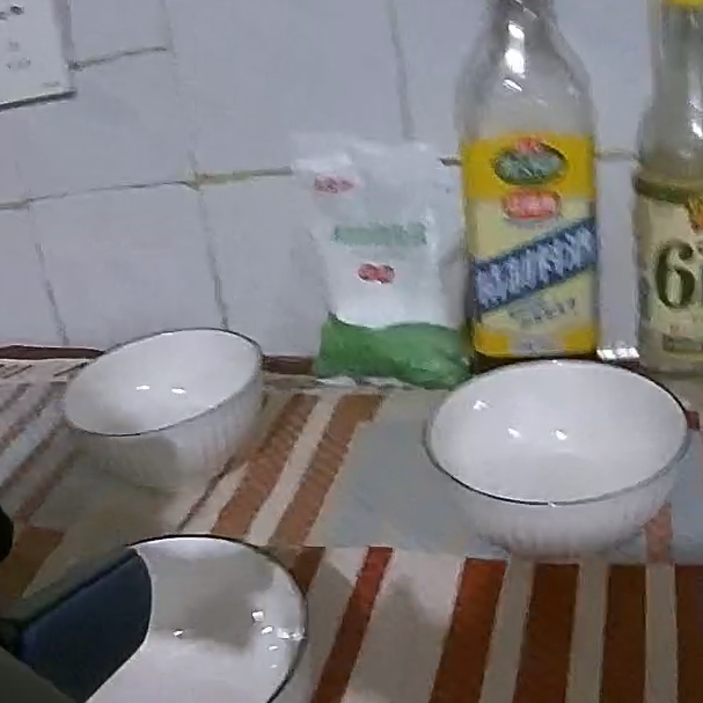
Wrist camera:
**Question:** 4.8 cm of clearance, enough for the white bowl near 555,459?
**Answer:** No.

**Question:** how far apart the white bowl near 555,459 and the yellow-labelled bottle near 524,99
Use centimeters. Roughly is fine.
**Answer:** 19

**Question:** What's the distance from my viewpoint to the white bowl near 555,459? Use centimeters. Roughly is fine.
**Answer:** 43

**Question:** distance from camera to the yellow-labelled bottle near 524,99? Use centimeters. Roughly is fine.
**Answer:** 44

